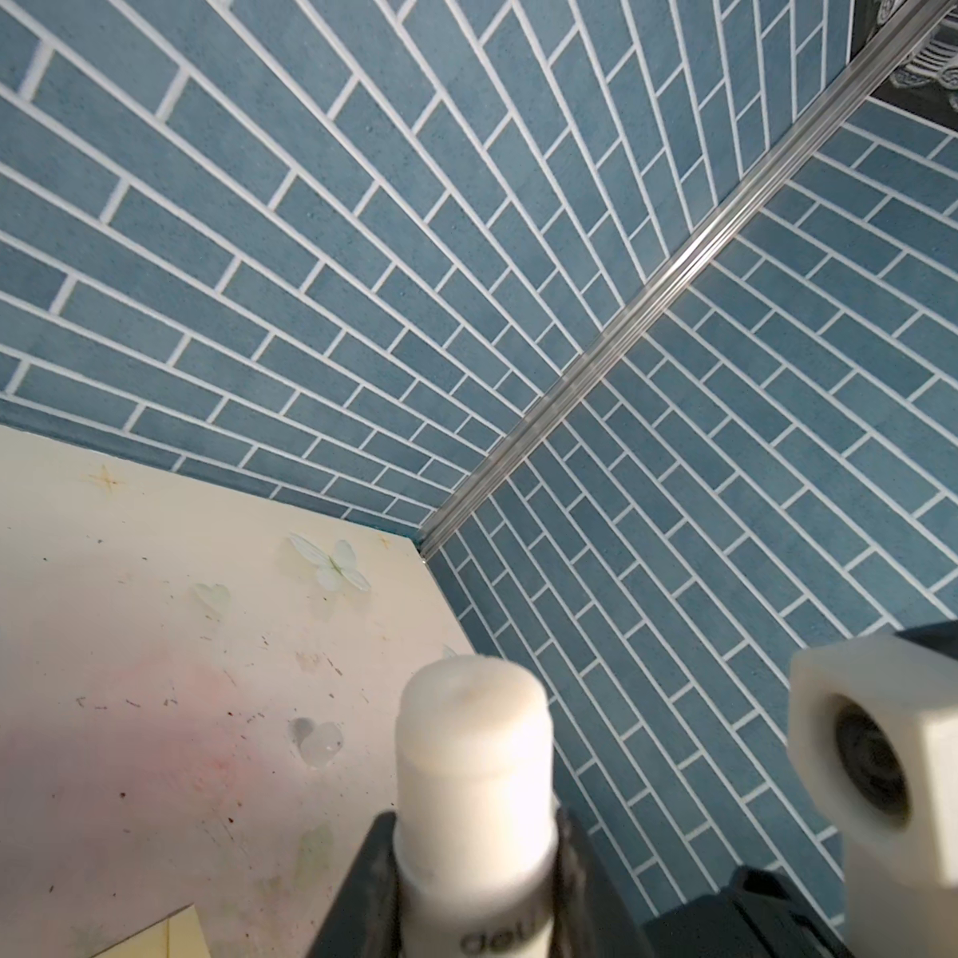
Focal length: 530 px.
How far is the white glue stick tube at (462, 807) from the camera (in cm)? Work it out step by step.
Real size ≈ 2.2 cm
Edges: (397, 807), (553, 807)
Size in the image = 553 − 397 = 156 px
Distance = focal length × real size ÷ size in the image = 530 × 2.2 ÷ 156 = 7.5 cm
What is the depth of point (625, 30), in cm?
49.5
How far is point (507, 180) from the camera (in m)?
0.539
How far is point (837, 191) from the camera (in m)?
0.669
